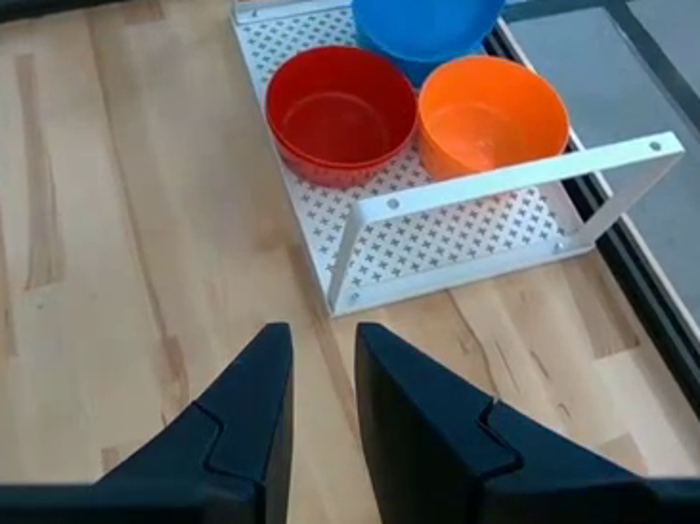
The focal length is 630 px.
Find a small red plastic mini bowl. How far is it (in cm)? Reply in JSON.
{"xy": [339, 98], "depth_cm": 53.7}
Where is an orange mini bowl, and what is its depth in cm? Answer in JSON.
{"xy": [492, 111], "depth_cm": 53.4}
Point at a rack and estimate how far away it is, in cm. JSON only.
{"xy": [410, 236], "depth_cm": 49.2}
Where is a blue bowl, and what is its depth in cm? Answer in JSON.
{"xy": [427, 12], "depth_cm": 54.9}
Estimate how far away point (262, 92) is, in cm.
55.1
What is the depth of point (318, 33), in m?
0.588
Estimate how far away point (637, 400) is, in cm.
44.1
